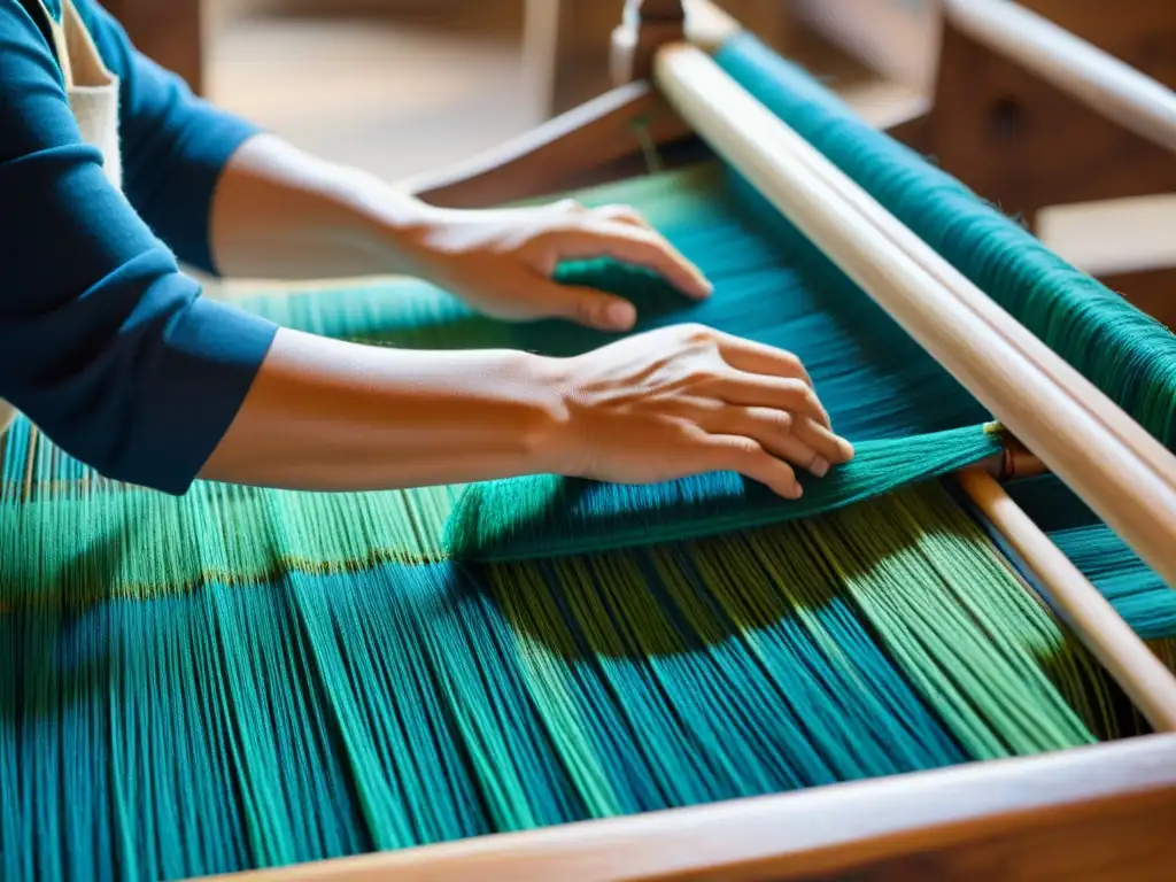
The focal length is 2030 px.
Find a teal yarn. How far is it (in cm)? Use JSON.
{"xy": [682, 501], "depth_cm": 118.8}
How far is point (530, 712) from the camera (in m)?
1.089
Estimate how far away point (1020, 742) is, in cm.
103.6
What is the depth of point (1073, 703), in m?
1.075
